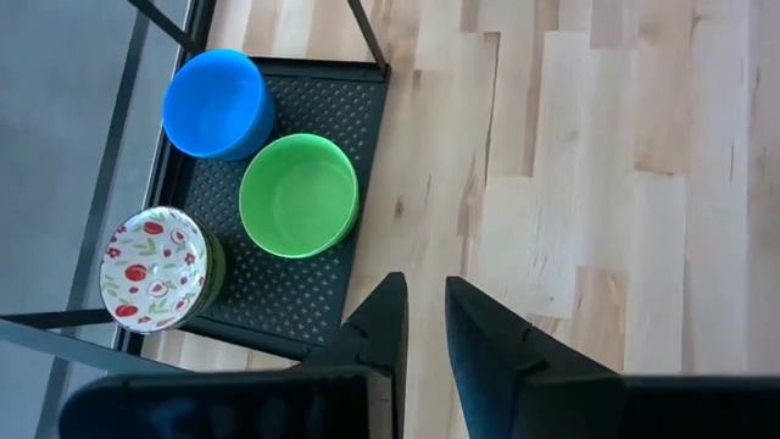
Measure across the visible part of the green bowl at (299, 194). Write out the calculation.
Physical size ≈ 12.0 cm
Opposite edges: (298, 133), (298, 257)
Size in the image = 257 - 133 = 124 px
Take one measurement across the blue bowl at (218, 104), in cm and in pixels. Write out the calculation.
Physical size ≈ 12.3 cm
Opposite edges: (163, 104), (274, 104)
Size in the image = 274 - 163 = 111 px
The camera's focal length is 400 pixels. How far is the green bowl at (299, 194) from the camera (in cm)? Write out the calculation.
Distance from the camera = focal length · physical size / size in the image = 400 · 12.0 / 124 = 38.7 cm
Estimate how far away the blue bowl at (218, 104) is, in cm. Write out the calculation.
Distance from the camera = focal length · physical size / size in the image = 400 · 12.3 / 111 = 44.3 cm
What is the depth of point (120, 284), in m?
0.393
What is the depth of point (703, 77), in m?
0.360
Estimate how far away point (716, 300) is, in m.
0.330
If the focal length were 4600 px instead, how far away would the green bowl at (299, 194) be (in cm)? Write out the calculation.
Distance from the camera = focal length · physical size / size in the image = 4600 · 12.0 / 124 = 445.2 cm
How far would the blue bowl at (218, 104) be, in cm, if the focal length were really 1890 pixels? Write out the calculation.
Distance from the camera = focal length · physical size / size in the image = 1890 · 12.3 / 111 = 209.4 cm
